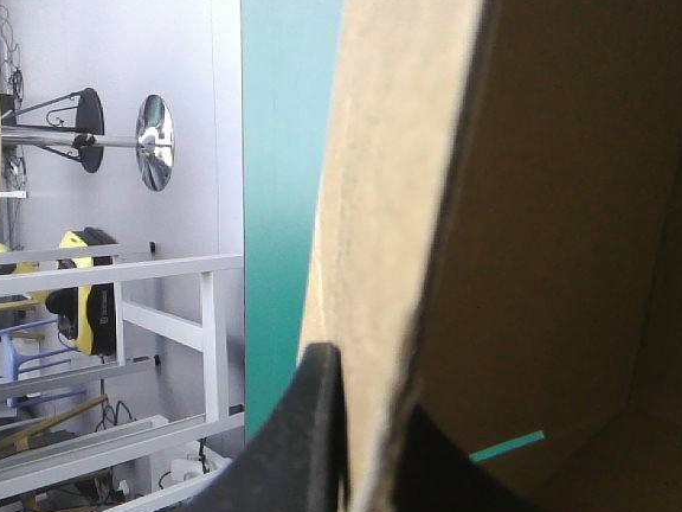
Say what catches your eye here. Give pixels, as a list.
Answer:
- box (534,213)

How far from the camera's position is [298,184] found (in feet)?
1.394

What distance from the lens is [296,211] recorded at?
16.89 inches

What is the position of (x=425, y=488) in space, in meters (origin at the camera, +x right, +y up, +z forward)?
(0.010, -0.027, 0.069)

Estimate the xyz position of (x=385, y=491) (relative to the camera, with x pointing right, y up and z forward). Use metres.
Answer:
(0.005, -0.027, 0.070)

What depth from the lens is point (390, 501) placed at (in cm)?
6.7

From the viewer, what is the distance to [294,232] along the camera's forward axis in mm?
432

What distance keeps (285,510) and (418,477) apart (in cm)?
1.7

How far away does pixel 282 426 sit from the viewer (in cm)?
8.6

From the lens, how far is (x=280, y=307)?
45.0 cm

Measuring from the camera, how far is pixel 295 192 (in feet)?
1.404

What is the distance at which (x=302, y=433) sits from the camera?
0.084 meters
